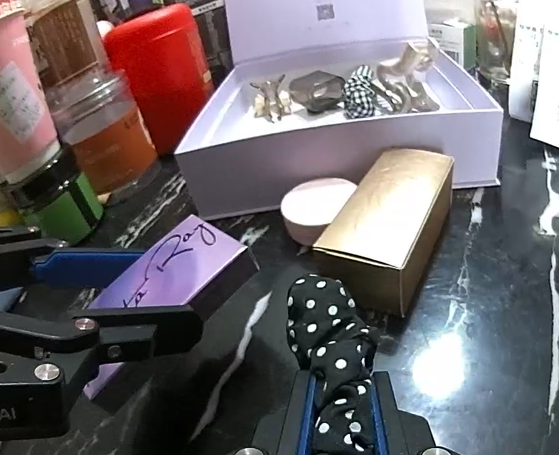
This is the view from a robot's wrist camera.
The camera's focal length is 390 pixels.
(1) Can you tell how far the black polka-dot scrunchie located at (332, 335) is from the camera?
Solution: about 11.9 centimetres
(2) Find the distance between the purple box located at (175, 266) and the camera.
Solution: about 16.2 centimetres
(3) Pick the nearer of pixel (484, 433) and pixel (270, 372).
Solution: pixel (484, 433)
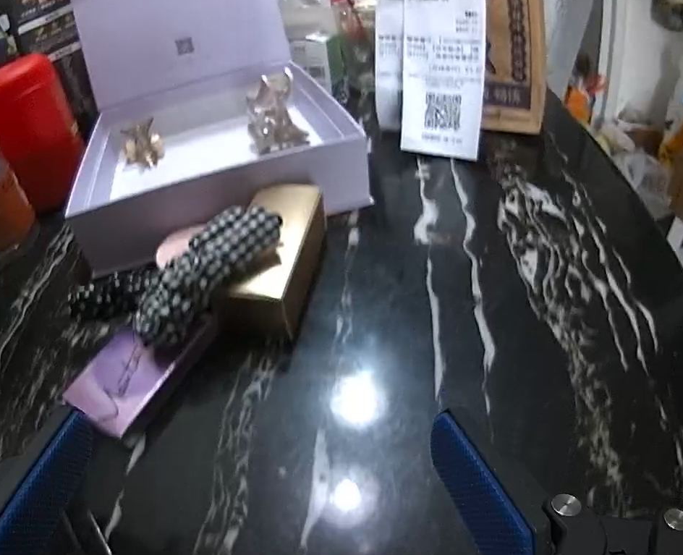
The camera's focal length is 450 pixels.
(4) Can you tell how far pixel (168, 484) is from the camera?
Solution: about 19.0 centimetres
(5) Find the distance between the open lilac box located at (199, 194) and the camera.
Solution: about 29.0 centimetres
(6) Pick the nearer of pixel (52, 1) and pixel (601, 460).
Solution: pixel (601, 460)
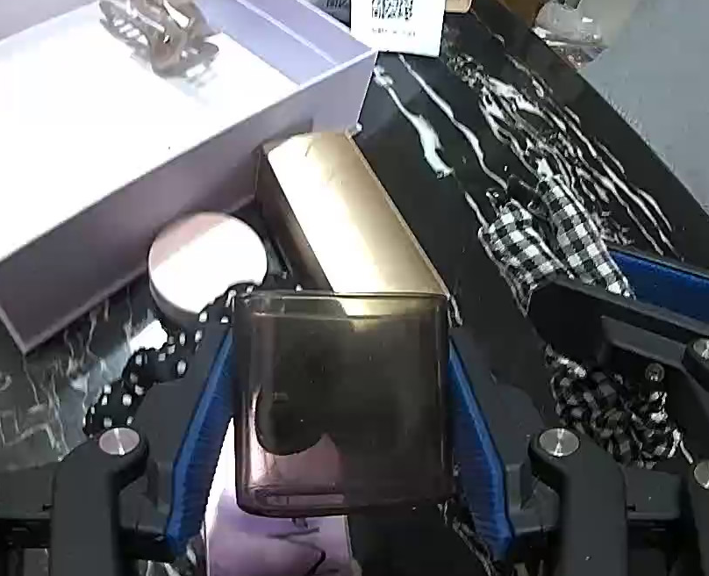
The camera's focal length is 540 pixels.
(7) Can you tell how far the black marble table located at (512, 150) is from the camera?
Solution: about 34.1 centimetres
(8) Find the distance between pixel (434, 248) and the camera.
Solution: about 28.0 centimetres
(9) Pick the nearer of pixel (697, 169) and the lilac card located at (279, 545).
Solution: the lilac card located at (279, 545)
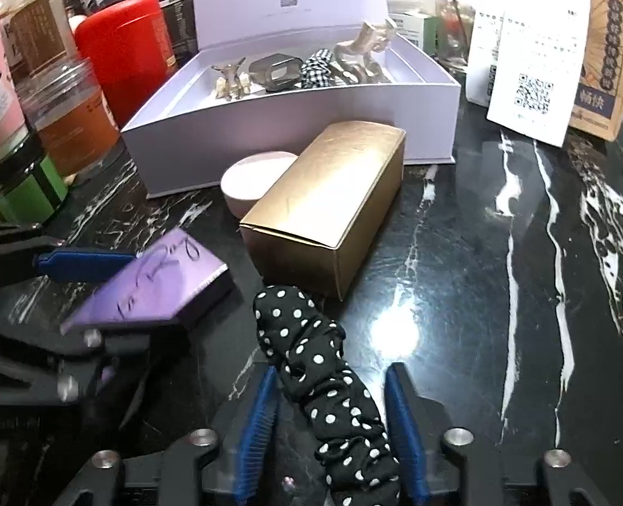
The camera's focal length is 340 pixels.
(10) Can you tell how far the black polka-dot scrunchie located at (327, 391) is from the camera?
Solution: about 10.1 centimetres
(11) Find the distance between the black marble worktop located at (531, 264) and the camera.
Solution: about 15.3 centimetres
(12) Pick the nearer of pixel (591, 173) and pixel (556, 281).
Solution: pixel (556, 281)
